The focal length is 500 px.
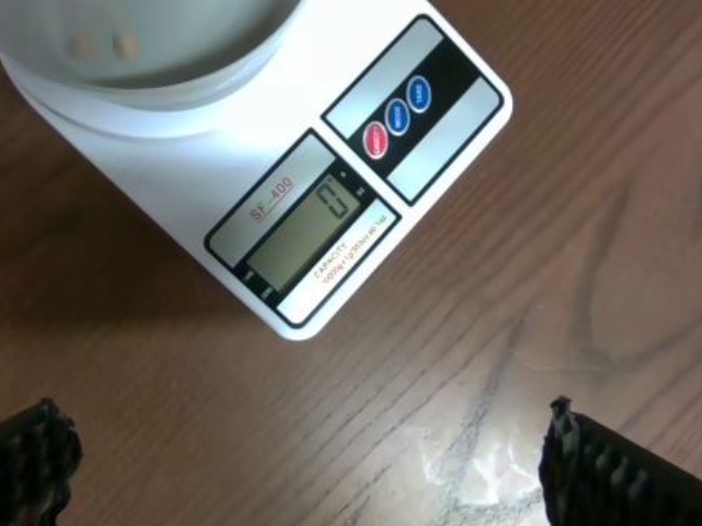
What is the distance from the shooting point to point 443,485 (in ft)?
0.753

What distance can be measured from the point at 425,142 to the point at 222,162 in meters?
0.089

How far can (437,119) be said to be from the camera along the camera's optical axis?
22.6 cm

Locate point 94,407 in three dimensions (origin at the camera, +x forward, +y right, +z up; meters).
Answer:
(0.211, -0.112, -0.063)

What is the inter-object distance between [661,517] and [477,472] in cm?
17.2

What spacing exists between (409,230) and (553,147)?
88mm

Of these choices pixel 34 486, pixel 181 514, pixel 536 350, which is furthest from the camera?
pixel 536 350

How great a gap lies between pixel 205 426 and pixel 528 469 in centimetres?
14.8

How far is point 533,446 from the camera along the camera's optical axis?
237 millimetres

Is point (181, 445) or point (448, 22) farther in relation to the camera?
point (448, 22)

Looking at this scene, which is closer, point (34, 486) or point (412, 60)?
point (34, 486)

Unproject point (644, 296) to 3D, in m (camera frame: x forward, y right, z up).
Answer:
(0.250, 0.140, -0.016)

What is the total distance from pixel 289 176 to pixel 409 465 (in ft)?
0.457

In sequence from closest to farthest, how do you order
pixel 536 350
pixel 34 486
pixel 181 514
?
pixel 34 486 < pixel 181 514 < pixel 536 350

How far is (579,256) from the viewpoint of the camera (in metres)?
0.247

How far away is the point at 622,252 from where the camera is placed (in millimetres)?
250

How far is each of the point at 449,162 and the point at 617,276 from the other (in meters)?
0.101

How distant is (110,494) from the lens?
0.209m

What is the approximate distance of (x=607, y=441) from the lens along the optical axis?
8.5 centimetres

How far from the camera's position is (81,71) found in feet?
0.580

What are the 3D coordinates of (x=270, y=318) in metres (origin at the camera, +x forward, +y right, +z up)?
(0.208, -0.034, -0.023)

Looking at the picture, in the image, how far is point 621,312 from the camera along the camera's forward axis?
0.248m
